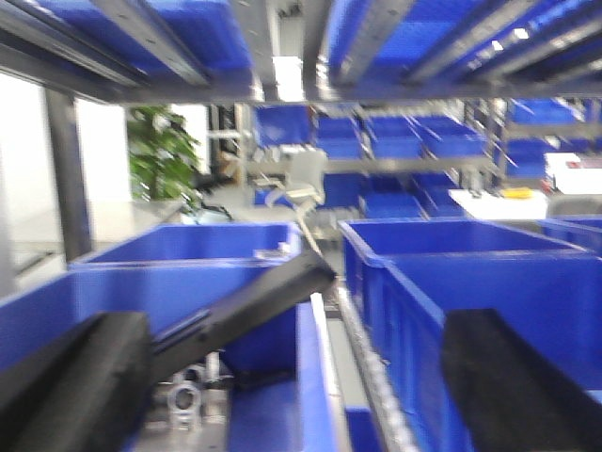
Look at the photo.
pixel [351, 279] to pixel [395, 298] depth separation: 15.6 inches
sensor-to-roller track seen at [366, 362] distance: 29.9 inches
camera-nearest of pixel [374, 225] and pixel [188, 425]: pixel [188, 425]
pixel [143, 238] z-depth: 38.7 inches
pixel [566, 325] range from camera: 29.6 inches
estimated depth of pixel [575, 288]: 28.8 inches
